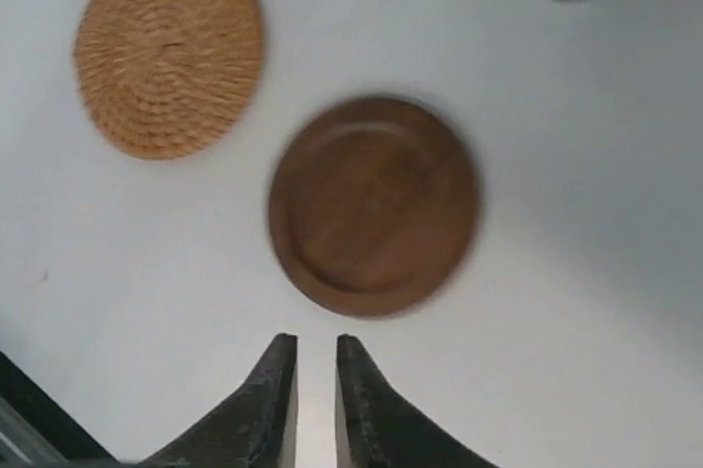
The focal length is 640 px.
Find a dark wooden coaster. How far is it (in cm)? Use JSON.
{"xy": [372, 205], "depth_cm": 25.9}
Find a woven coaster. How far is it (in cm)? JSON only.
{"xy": [169, 36], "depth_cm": 28.9}
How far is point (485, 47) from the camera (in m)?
0.248
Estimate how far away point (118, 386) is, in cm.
30.8
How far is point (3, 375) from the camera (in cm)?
33.3
